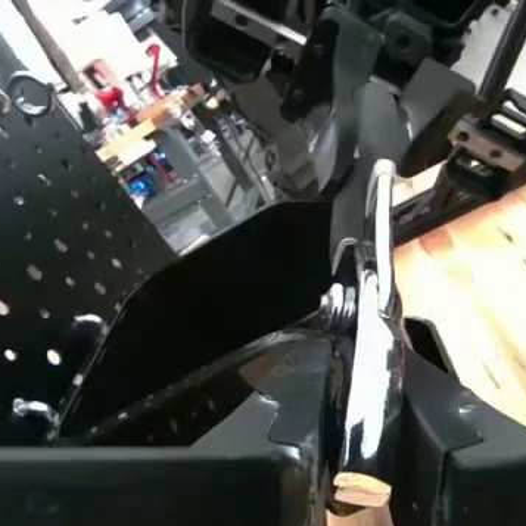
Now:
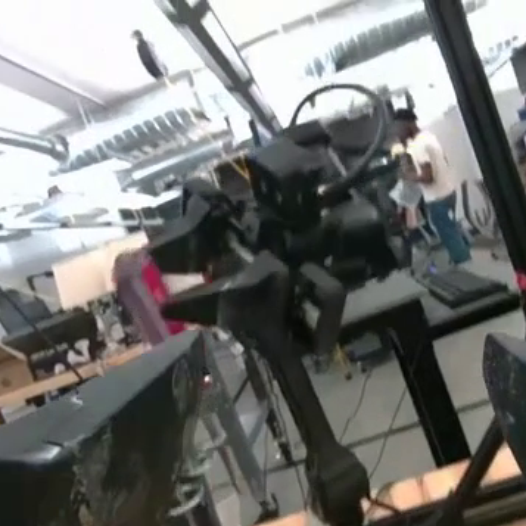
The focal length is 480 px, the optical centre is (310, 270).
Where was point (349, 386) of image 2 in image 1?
hidden
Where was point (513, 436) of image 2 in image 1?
on the gripper
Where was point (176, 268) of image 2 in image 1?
moved
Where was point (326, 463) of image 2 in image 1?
moved
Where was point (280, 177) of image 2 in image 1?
moved
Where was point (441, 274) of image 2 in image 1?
out of view
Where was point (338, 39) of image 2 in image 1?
out of view
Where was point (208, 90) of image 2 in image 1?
out of view
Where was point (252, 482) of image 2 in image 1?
hidden
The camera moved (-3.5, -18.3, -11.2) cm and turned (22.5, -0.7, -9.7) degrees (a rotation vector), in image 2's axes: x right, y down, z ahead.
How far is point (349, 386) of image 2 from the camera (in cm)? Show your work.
In image 1: hidden, so can't triangulate
Estimated depth ≈ 344.8 cm
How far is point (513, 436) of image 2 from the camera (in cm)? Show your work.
In image 1: it moves with the camera, so can't triangulate
Estimated depth ≈ 9.5 cm
